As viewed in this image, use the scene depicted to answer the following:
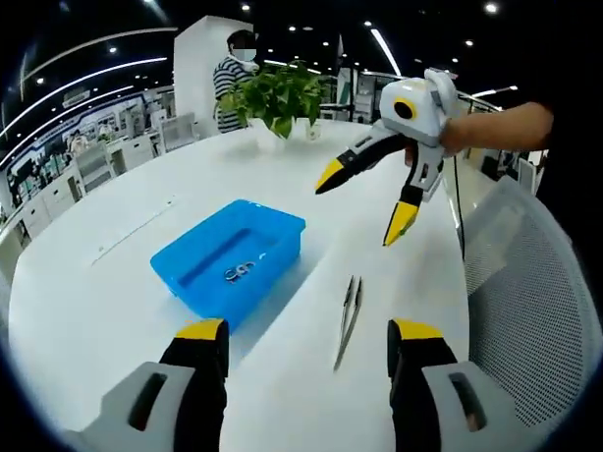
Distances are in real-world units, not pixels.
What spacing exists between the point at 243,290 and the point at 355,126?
1594 millimetres

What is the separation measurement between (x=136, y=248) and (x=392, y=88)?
445mm

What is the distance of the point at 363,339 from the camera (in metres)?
0.18

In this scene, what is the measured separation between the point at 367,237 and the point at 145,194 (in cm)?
57.4

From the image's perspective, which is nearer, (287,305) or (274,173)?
(287,305)

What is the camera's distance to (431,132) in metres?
0.17

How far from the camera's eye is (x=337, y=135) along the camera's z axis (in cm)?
104.1

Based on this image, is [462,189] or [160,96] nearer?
[462,189]

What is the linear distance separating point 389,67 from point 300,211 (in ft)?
20.29

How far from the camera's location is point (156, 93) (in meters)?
3.30

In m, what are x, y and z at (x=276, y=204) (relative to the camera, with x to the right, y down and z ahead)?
(-0.049, -0.041, 0.401)

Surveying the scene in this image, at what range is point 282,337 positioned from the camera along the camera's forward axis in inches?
7.32

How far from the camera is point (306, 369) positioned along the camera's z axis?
0.516 feet

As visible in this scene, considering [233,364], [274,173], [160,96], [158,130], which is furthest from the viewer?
[160,96]

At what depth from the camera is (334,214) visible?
0.37 meters

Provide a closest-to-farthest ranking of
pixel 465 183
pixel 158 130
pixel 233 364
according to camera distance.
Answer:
1. pixel 233 364
2. pixel 158 130
3. pixel 465 183

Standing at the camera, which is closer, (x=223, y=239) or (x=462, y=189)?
(x=223, y=239)

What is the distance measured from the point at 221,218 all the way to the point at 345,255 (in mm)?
183

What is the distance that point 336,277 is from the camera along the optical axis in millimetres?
253

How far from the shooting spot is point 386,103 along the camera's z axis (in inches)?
7.27

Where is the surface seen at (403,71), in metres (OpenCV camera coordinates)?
(2.773, -4.310, 4.039)

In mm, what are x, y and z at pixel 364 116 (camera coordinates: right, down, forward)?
(1921, -3371, 5531)

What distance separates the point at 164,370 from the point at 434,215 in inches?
18.82
